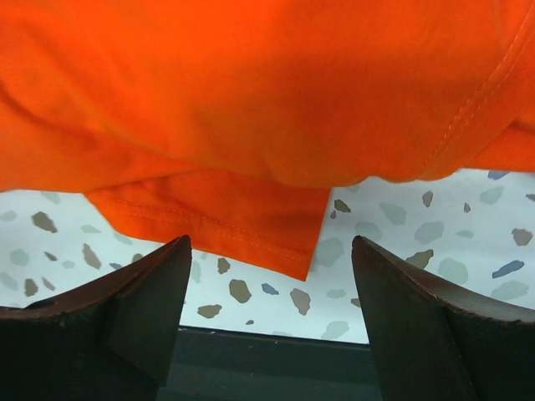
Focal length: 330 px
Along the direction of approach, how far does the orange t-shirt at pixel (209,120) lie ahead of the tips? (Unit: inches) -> 1.5 inches forward.
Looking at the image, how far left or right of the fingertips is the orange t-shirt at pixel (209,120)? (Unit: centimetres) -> Approximately 2.7 centimetres to the left.
